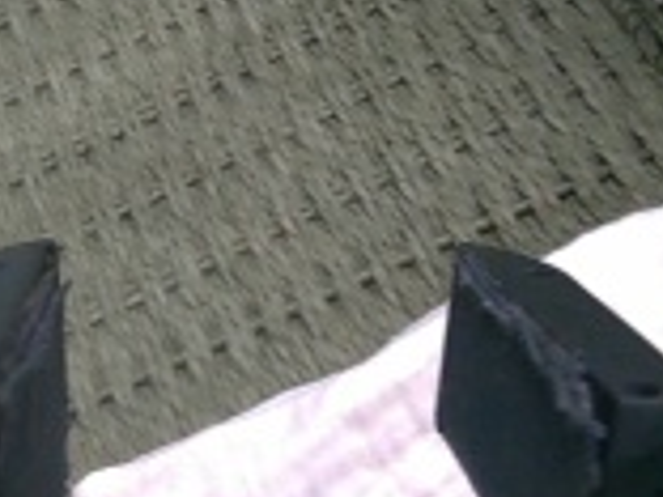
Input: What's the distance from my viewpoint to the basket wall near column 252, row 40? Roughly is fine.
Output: 0.27 m
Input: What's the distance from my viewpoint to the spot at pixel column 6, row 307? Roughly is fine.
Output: 0.09 m
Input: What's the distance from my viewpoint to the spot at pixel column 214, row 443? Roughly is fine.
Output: 0.19 m
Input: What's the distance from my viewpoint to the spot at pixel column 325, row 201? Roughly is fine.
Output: 0.24 m
